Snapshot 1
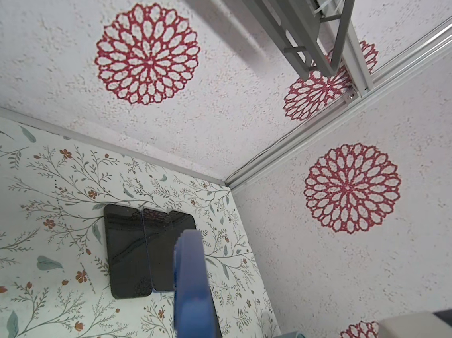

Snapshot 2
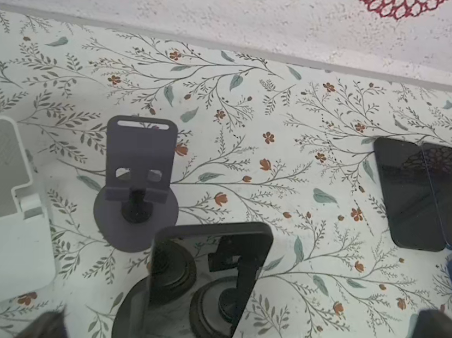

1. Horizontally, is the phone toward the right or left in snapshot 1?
left
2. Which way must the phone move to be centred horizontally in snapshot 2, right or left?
left
